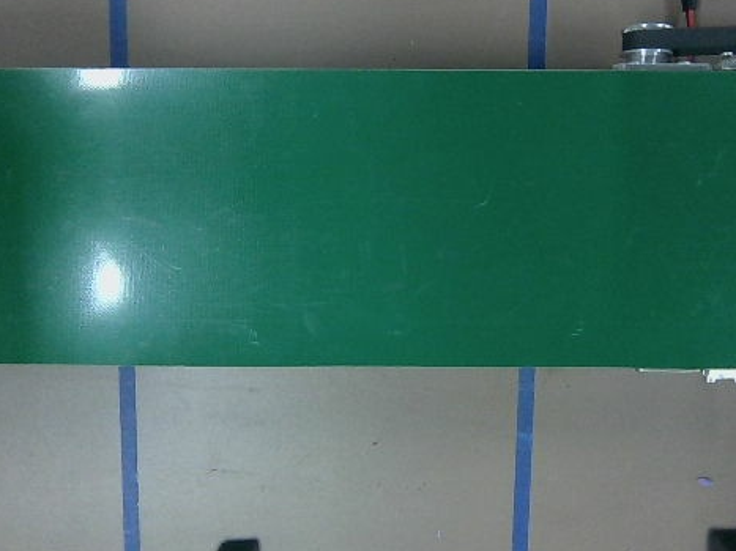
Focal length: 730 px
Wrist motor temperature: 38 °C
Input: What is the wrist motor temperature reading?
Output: The wrist motor temperature reads 38 °C.
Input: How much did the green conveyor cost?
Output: I can't tell its price from the photo.
Input: distance pixel <249, 296> and the belt at <390, 216>
(in inches) No need to be exact.
Output: Best guess: 3 inches.
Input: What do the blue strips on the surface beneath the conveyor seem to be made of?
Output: Adhesive tape
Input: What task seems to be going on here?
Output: The gripper may be waiting to handle items on the conveyor, but nothing is on it, so the task isn't clear.
